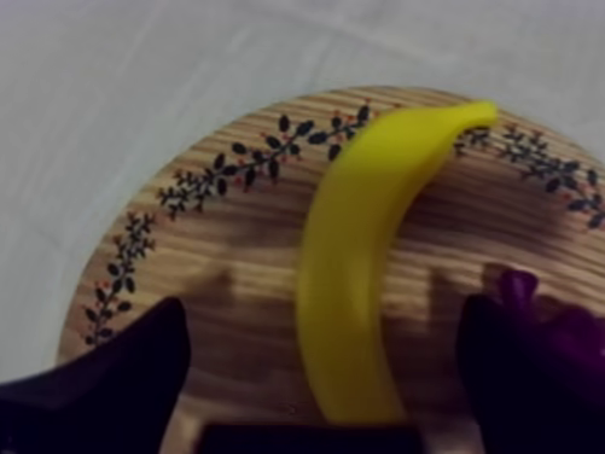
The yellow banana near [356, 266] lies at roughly 0.165 metres from the camera.
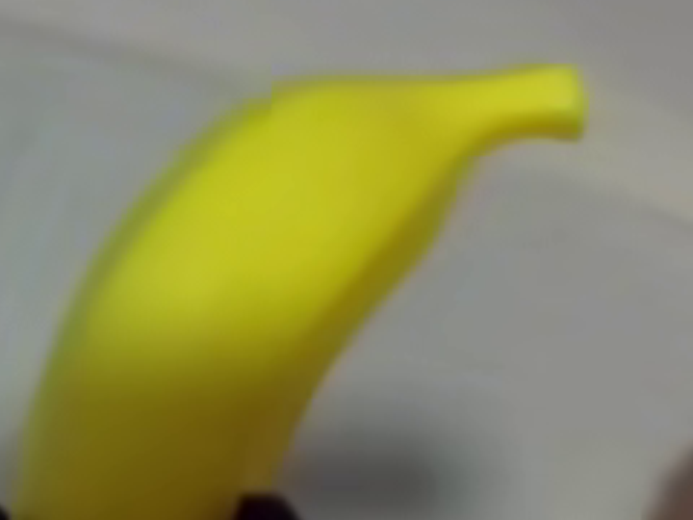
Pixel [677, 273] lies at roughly 0.441 metres from the camera.
